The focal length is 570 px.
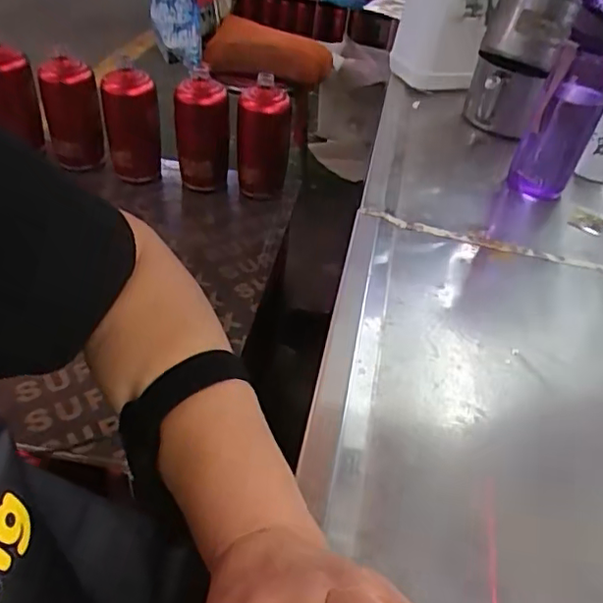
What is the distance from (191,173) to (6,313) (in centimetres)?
61.1

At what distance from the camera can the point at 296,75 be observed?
169.9 cm

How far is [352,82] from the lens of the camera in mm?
1896

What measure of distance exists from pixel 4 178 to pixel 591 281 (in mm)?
545

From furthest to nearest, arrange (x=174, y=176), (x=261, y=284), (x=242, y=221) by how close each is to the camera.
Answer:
(x=174, y=176) → (x=242, y=221) → (x=261, y=284)

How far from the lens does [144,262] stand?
347 mm

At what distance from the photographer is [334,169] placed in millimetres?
1991

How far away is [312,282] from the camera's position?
1346 mm

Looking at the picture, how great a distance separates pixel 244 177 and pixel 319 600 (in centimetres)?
78.5

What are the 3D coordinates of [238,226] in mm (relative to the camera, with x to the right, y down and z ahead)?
(-95, -113, 860)

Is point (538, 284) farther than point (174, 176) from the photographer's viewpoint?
No

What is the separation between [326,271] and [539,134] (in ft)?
2.341

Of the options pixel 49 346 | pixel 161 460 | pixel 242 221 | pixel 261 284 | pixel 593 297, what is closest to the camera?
pixel 161 460

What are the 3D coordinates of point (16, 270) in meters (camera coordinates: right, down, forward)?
(-0.177, -0.019, 0.356)

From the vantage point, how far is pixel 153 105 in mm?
947

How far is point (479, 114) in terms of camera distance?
2.675 feet

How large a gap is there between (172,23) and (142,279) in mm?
1345

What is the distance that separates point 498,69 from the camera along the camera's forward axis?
788mm

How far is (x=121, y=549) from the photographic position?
1.287 ft

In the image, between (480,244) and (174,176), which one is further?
(174,176)

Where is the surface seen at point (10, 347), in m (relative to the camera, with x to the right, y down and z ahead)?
(-0.177, 0.028, 0.349)

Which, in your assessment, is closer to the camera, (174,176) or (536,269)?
(536,269)

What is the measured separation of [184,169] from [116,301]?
2.052ft
